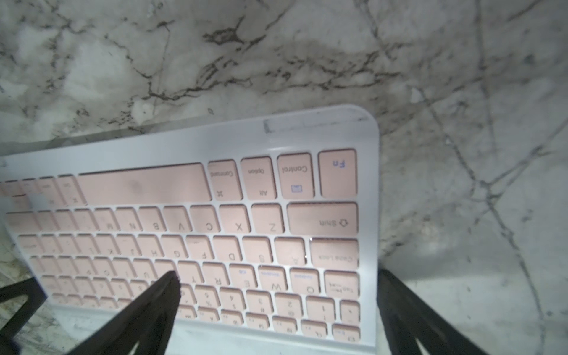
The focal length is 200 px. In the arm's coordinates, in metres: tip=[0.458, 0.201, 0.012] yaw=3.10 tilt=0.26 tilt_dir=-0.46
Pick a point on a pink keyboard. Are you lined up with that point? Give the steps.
Pink keyboard: at (241, 219)
Going straight down, the gripper lands at: (279, 285)
Error right in the picture: about -0.017 m
Error up in the picture: about 0.032 m
Picture right, in the arm's axes = (cos(yaw), sin(yaw)) = (cos(3.10), sin(3.10)) = (-0.999, 0.042)
Picture up, in the arm's axes = (-sin(yaw), cos(yaw)) = (-0.042, -0.999)
Move = error right * picture right + error up * picture up = -0.017 * (-0.999, 0.042) + 0.032 * (-0.042, -0.999) = (0.016, -0.033) m
Target = tip + move = (0.458, 0.201) + (0.016, -0.033) = (0.474, 0.168) m
Length of the move = sqrt(0.016^2 + (-0.033)^2) = 0.037 m
Lined up (within 0.02 m)? 0.037 >= 0.02, so no
